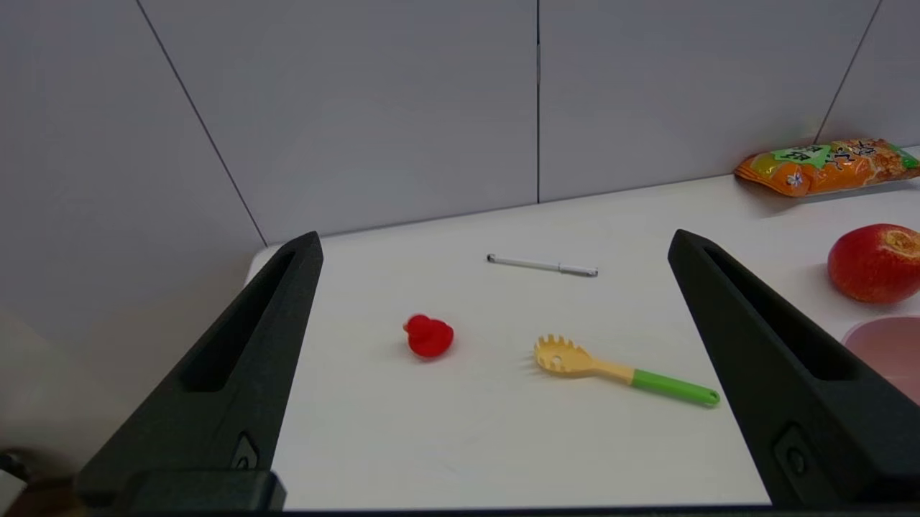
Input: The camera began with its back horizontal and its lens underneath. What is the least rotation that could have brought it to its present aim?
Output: 48°
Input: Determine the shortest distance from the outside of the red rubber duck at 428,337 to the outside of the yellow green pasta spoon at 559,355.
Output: 8.8 centimeters
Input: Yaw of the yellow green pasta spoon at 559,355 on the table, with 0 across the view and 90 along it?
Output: 29°
